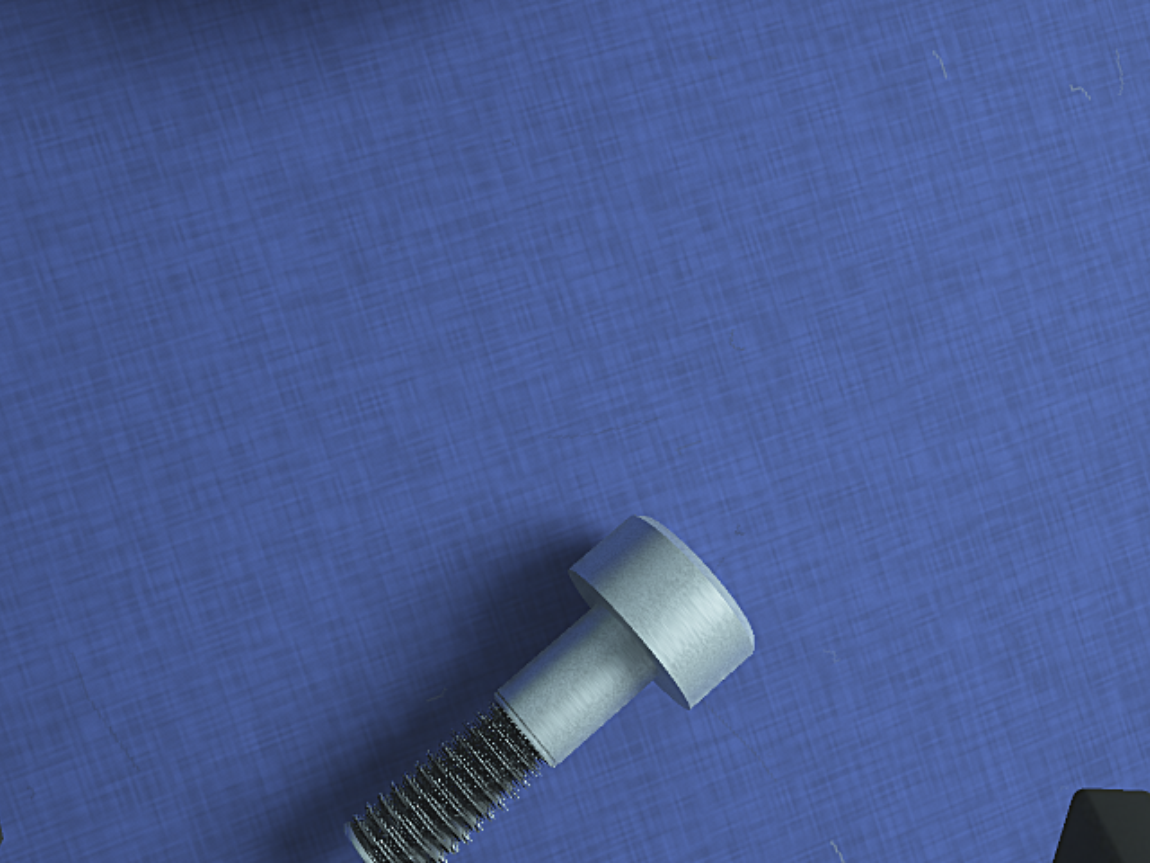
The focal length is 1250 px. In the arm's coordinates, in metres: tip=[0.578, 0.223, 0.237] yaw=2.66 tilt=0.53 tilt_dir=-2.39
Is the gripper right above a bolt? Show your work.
Bolt: at (570, 689)
Spot straight below the gripper: (400, 625)
Error right in the picture ≈ 0.032 m
Error up in the picture ≈ -0.009 m
Picture right, in the arm's axes = (cos(yaw), sin(yaw)) = (cos(2.66), sin(2.66)) = (-0.886, 0.463)
Picture up, in the arm's axes = (-sin(yaw), cos(yaw)) = (-0.463, -0.886)
Move = error right · picture right + error up · picture up = 0.032 · (-0.886, 0.463) + (-0.009) · (-0.463, -0.886) = (-0.024, 0.023) m
New position = tip + move = (0.578, 0.223) + (-0.024, 0.023) = (0.554, 0.246) m
Length of the move = √((-0.024)² + 0.023²) = 0.033 m
Lined up (within 0.02 m)? 0.033 ≥ 0.02, so no
